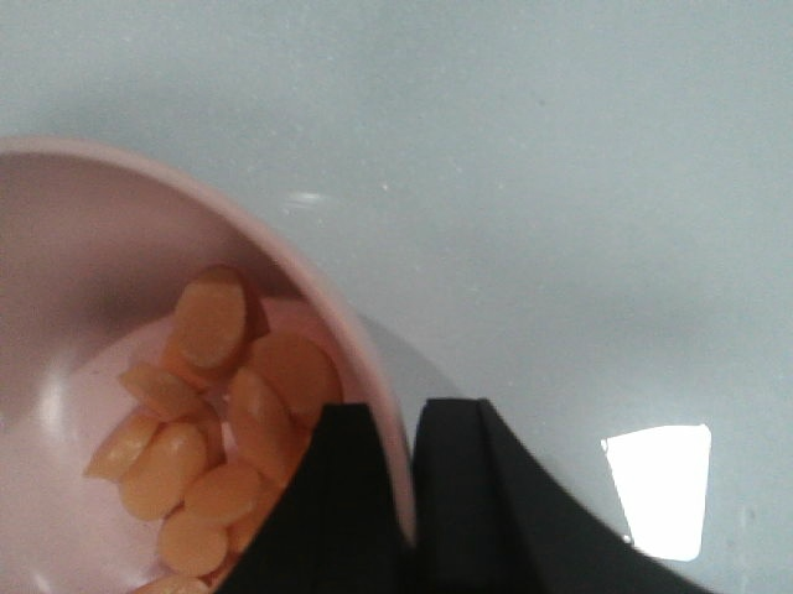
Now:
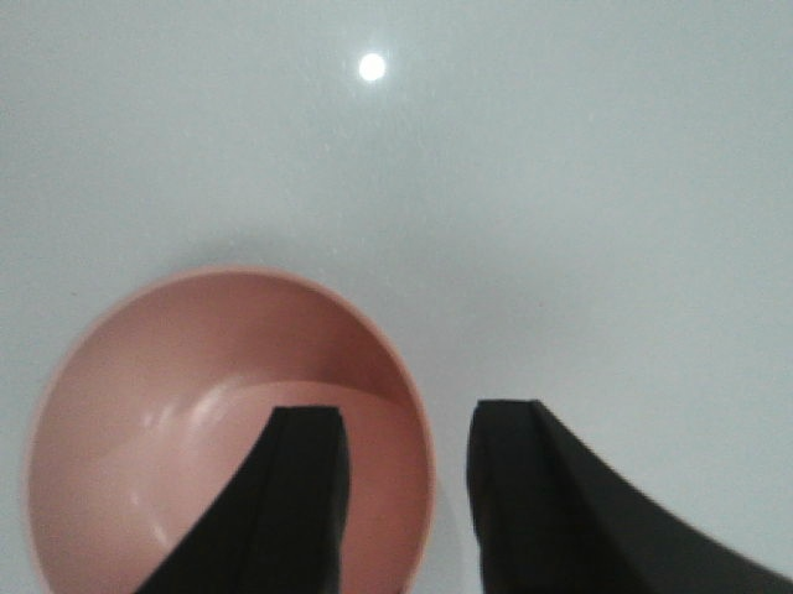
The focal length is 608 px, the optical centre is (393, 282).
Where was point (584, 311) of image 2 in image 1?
[612, 106]
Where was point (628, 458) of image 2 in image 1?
[734, 317]
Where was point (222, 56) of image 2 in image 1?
out of view
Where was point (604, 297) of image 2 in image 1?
[640, 73]
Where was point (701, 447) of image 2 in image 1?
out of view
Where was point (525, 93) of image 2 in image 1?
out of view
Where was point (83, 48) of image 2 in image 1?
out of view
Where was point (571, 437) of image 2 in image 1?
on the gripper
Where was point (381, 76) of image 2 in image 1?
out of view
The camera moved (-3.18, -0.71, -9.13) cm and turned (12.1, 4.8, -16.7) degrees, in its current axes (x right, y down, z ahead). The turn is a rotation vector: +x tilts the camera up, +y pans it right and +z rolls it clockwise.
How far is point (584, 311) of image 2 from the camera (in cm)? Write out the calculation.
Same point in image 1: (612, 106)
Lens distortion: small
Corrected for the turn = (612, 106) rotated by (-12.1, -4.8, 16.7) degrees = (572, 299)
Parallax in x = 572 - 584 = -12 px
Pixels from centre = 572 - 393 = 179 px
Depth = (focal length · move right - pixels from centre · move ahead) / parallax = (608 · (-3.18) - 179 · (-9.13)) / (-12) = (-1933.44 - (-1634.27)) / (-12) = -299.17 / (-12) = 24.9 cm
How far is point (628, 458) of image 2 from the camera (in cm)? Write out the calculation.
Same point in image 1: (734, 317)
Lens distortion: small
Corrected for the turn = (734, 317) rotated by (-12.1, -4.8, 16.7) degrees = (643, 535)
Parallax in y = 535 - 458 = 77 px
Pixels from centre = 535 - 282 = 253 px
Depth = (focal length · move down - pixels from centre · move ahead) / parallax = (608 · (-0.71) - 253 · (-9.13)) / 77 = (-431.68 - (-2309.89)) / 77 = 1878.21 / 77 = 24.4 cm
